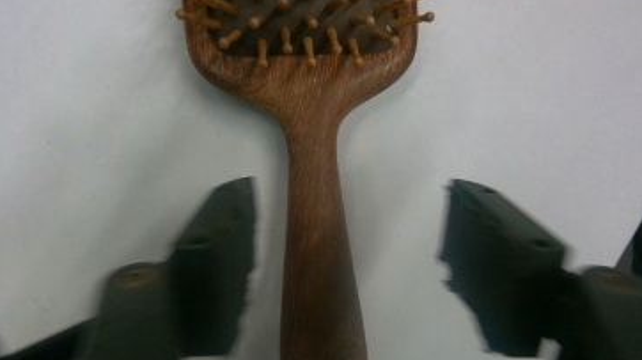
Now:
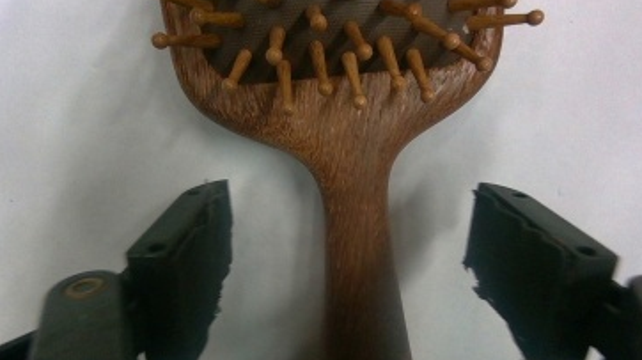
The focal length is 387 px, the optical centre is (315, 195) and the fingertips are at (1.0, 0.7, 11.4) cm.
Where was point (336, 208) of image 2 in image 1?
[296, 148]
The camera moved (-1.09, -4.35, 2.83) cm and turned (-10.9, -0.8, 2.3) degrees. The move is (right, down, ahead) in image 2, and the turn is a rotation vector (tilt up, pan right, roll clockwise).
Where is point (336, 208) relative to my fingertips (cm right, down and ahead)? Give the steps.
In image 1: (296, 148)
Lens distortion: small
Corrected for the turn = (296, 148) rotated by (10.9, 0.8, -2.3) degrees = (297, 71)
Parallax in y = 71 - 208 = -137 px
Pixels from centre = 71 - 195 = -124 px
Depth = (focal length · move down - pixels from centre · move ahead) / parallax = (387 · (-4.35) - (-124) · 2.83) / (-137) = (-1683.45 - (-350.92)) / (-137) = -1332.53 / (-137) = 9.7 cm
Right of the camera = (x - centre x) · depth / focal length = (336 - 315) · 9.7 / 387 = 0.5 cm
Down from the camera = (y - centre y) · depth / focal length = (208 - 195) · 9.7 / 387 = 0.3 cm
From the fingertips = (right, down, depth) - fingertips = (0.5, 0.3, 9.7) - (1.0, 0.7, 11.4) = (-0.5, -0.4, -1.7) cm
Would the fingertips close on that exact spot? yes
